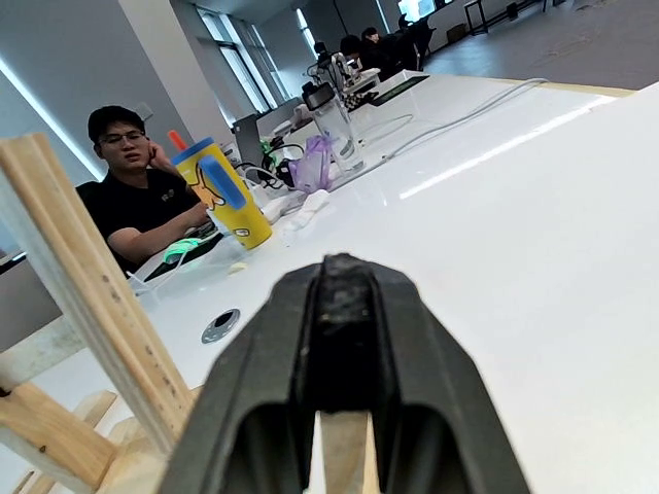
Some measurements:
farther target (the spot at (x=548, y=337), the spot at (x=205, y=288)) ... The spot at (x=205, y=288)
the spot at (x=451, y=348) camera range ... 0.064 metres
the spot at (x=535, y=411) camera range ... 0.159 metres
depth at the spot at (x=150, y=474) ... 0.226 metres
